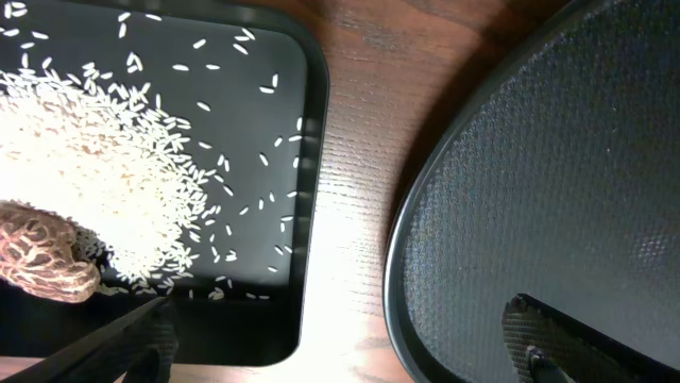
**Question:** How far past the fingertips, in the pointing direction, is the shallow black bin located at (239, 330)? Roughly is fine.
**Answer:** 0.08 metres

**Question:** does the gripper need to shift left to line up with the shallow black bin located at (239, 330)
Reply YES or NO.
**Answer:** YES

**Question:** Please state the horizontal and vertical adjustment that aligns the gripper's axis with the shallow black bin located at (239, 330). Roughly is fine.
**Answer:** 0.06 metres to the left, 0.10 metres down

